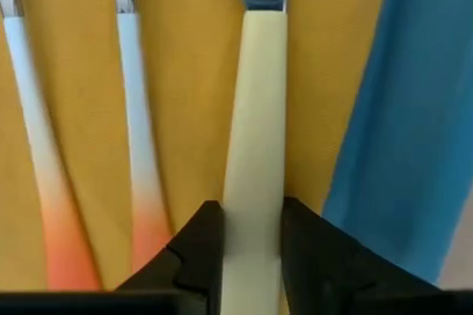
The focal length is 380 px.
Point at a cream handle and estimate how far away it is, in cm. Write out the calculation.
Pixel: (253, 177)
Endpoints: (225, 183), (283, 184)
Size in pixels = sqrt((283 - 225)^2 + (184 - 183)^2) = 58 px
Actual size ≈ 1.5 cm
Distance = focal length * actual size / size in pixels = 380 * 1.5 / 58 = 9.8 cm
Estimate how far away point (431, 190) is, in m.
0.094
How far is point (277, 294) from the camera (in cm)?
10.0
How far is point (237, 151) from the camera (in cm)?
9.4
